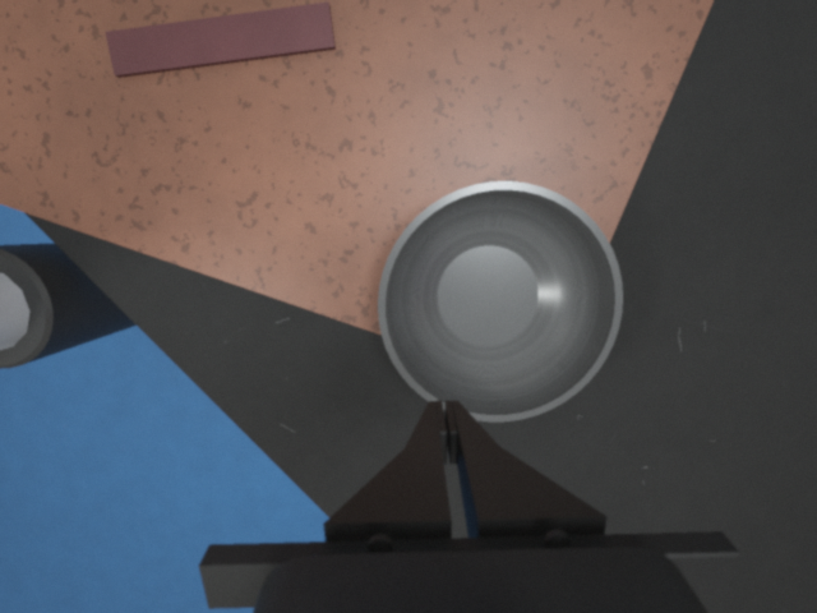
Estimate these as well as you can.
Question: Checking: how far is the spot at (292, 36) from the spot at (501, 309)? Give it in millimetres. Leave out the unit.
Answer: 235

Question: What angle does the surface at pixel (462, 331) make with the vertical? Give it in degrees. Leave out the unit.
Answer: 88

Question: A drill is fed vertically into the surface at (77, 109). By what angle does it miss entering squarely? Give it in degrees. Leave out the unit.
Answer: 0

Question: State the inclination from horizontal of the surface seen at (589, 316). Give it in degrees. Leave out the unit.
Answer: 58

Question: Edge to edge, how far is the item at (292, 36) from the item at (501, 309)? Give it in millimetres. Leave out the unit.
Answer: 128

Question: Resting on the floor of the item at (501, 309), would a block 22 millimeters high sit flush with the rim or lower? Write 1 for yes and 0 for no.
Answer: 1

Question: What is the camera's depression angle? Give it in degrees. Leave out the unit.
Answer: 80

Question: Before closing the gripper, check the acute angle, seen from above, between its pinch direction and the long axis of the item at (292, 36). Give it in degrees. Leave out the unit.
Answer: 5

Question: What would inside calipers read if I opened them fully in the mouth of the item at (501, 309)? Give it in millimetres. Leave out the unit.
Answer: 144

